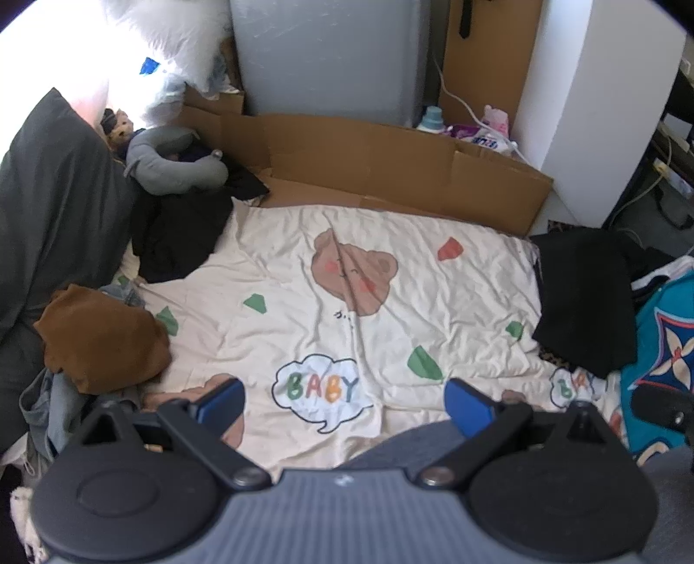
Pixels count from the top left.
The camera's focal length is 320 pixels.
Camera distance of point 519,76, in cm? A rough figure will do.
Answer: about 65 cm
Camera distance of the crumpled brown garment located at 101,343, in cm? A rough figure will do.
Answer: about 43 cm
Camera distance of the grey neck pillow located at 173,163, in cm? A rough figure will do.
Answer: about 63 cm
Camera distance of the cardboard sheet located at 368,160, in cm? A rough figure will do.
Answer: about 75 cm
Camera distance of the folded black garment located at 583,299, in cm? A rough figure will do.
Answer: about 53 cm
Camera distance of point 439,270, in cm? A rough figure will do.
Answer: about 67 cm
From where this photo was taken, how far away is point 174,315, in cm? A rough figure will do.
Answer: about 60 cm
